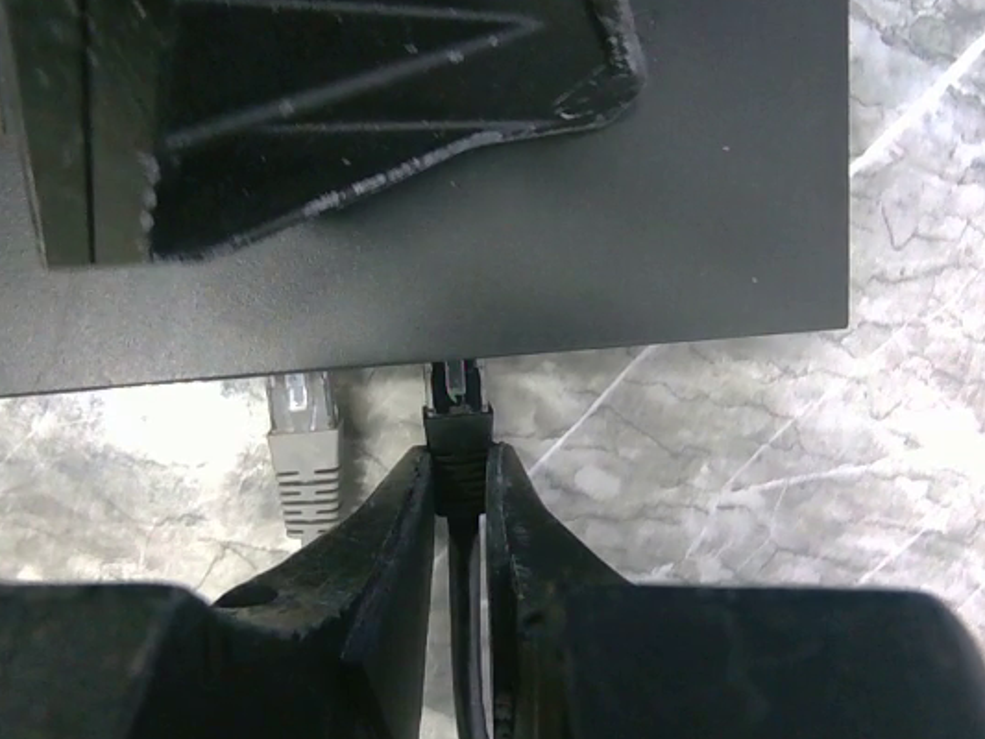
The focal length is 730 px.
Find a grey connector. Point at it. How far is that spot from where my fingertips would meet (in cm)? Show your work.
Where the fingertips would meet: at (458, 458), depth ≈ 14.9 cm
Grey connector: at (305, 425), depth ≈ 14.4 cm
Ahead = object depth − fingertip depth = 14.4 − 14.9 = -0.5 cm
Right of the fingertips ≈ -3.0 cm
Down from the fingertips ≈ -0.7 cm
Straight-line distance = √(ahead² + right² + down²) = √((-0.5)² + (-3.0)² + (-0.7)²) = 3.1 cm
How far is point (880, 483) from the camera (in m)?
0.164
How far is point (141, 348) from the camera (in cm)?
12.5
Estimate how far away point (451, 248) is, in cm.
12.5
